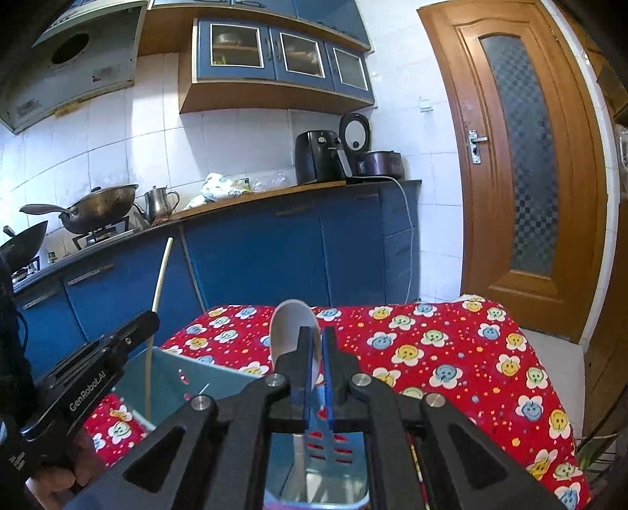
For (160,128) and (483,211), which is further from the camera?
(483,211)

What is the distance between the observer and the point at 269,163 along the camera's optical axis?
1.21 meters

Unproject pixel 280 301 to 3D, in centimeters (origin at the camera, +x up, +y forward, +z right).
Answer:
(-9.7, 80.3, -11.4)

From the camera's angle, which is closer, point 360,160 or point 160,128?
point 160,128

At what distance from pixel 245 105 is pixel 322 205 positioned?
2.496 ft

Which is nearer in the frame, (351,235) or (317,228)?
(317,228)

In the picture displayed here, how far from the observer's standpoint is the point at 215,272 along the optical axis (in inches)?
25.23

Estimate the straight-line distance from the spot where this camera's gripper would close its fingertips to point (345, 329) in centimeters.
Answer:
22.9

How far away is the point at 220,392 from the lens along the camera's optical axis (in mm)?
153

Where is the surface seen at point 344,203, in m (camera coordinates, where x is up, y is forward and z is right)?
(0.272, 0.917, 0.118)

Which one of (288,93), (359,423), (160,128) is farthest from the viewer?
(288,93)

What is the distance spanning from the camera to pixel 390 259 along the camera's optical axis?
3.912 feet

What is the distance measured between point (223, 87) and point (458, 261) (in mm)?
1486

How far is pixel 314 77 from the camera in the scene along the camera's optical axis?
36.09 inches

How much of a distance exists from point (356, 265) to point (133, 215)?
40.58 inches

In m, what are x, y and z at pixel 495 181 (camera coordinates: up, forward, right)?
(0.447, 0.876, 0.894)

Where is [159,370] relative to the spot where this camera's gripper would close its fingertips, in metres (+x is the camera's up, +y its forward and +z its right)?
(-0.051, 0.039, -0.139)

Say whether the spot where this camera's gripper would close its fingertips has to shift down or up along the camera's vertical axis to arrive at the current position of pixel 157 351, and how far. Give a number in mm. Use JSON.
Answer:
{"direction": "down", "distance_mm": 31}

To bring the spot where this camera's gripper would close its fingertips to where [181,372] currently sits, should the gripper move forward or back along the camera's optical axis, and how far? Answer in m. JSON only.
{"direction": "forward", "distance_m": 0.035}

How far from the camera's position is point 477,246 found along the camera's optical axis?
107.1 centimetres

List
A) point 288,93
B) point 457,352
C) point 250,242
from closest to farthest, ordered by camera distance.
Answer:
point 457,352
point 250,242
point 288,93

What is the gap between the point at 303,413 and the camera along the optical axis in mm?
67

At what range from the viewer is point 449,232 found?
121.2cm

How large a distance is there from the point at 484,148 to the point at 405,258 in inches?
30.08

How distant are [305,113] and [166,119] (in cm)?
83.7

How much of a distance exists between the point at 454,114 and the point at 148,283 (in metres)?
1.48

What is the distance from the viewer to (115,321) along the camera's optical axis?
1.524 ft
